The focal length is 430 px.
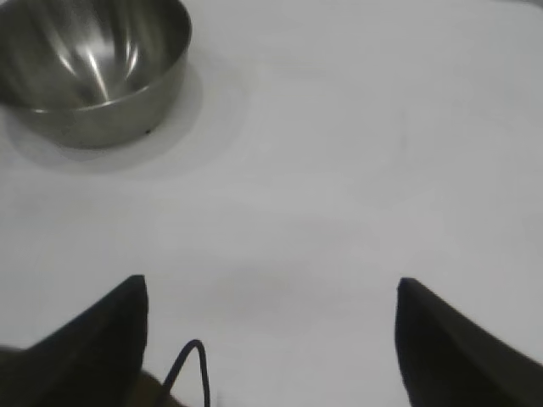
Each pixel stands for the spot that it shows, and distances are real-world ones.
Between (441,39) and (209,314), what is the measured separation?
19.28 inches

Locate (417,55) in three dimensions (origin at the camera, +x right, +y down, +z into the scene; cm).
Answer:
(18.6, -18.0, 56.9)

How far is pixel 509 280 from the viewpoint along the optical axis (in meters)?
0.357

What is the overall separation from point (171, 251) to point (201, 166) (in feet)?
0.325

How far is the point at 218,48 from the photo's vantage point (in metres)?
0.560

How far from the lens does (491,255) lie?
37.2 cm

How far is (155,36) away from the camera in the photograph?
0.452 m

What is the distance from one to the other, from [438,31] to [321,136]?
284 millimetres

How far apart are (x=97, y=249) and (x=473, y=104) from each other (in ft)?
1.408

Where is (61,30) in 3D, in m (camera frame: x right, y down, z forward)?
(-0.217, -0.167, 0.449)

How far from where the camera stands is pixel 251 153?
0.438m

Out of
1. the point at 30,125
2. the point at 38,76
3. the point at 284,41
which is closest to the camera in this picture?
the point at 30,125

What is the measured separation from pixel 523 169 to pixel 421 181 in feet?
0.359

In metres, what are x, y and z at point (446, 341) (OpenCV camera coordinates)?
(0.036, 0.031, 0.092)

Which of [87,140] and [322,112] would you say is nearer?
[87,140]

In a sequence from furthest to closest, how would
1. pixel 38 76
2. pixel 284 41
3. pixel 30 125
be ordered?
pixel 284 41, pixel 38 76, pixel 30 125

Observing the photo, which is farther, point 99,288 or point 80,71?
point 80,71

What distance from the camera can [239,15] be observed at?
619mm

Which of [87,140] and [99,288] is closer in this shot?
[99,288]

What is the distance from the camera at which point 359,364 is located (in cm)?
30.7

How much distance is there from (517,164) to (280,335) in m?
0.306

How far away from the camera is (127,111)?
0.370m

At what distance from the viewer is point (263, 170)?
0.424m
